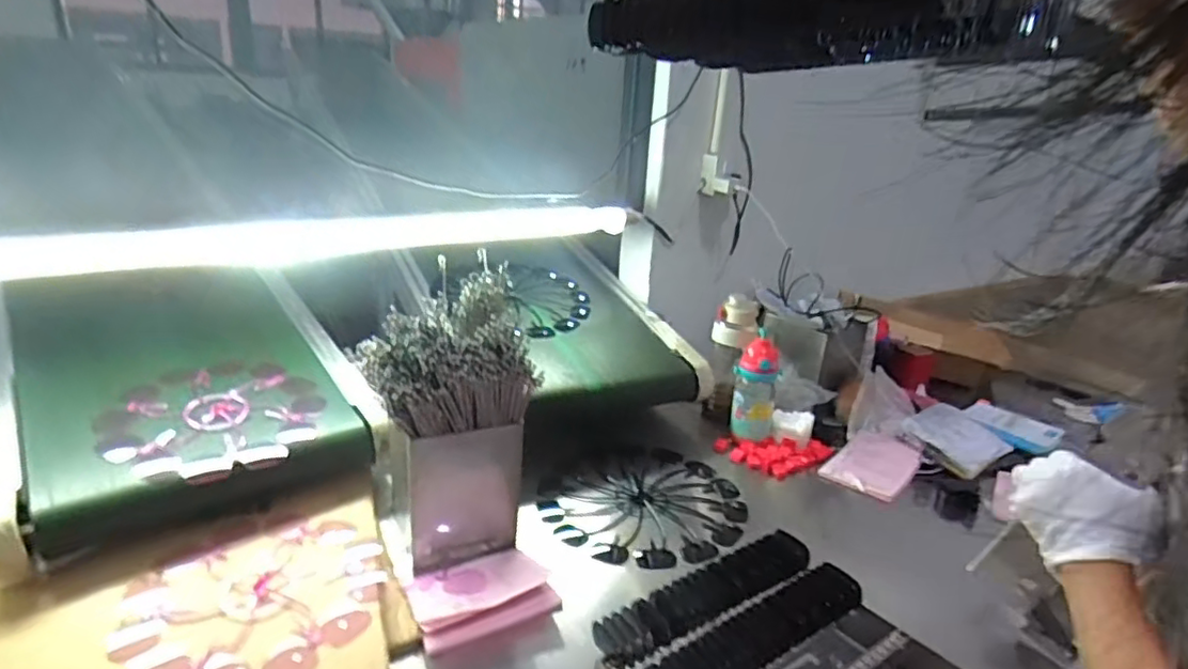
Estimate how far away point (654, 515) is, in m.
1.055
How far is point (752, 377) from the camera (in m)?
1.217
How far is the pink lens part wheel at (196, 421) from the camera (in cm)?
97.6
